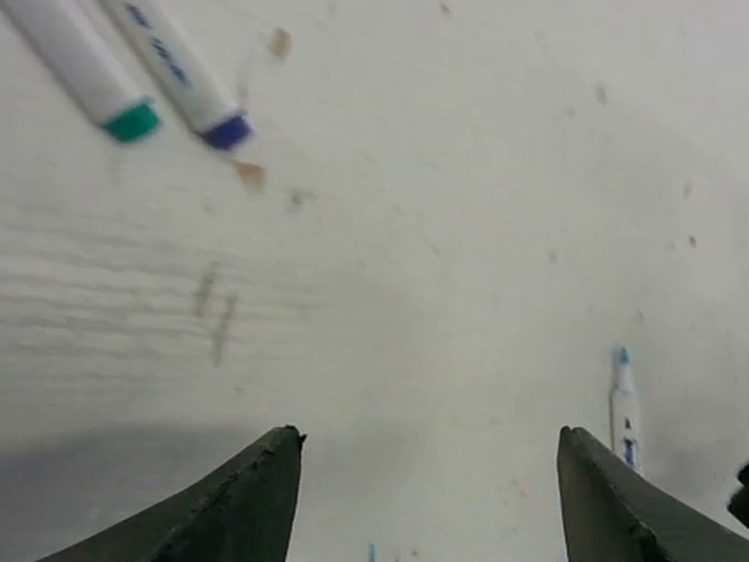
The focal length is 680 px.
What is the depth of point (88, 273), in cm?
15.1
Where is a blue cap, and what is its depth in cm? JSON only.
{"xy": [230, 130], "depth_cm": 16.7}
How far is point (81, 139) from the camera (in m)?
0.15
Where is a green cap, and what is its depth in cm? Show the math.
Position in the image: (137, 121)
Edge pixels: (111, 135), (155, 113)
Size in the image = sqrt((155 - 111)**2 + (135 - 113)**2) = 49 px
True size ~ 1.1 cm
Depth = focal length * true size / size in the image = 680 * 1.1 / 49 = 15.3 cm
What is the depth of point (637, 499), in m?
0.10
